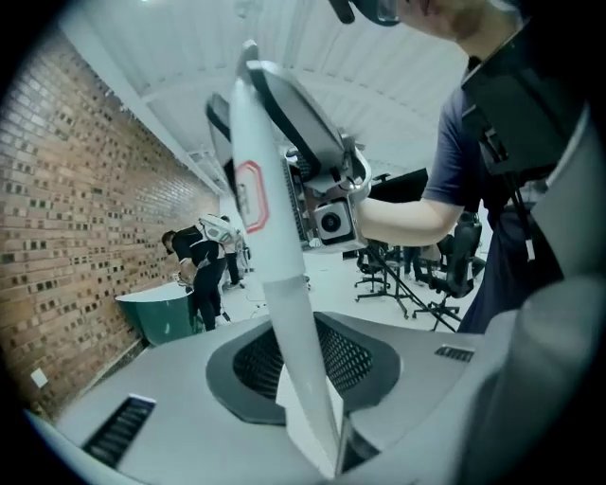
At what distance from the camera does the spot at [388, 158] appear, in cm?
That's 289.7cm.
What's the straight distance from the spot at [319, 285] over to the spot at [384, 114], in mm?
Just about 3240mm.
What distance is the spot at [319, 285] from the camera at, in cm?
277.6cm from the camera.
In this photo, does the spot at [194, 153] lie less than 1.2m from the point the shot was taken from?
nope
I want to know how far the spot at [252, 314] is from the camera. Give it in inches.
67.9in or so.
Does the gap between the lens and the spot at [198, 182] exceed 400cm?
nope
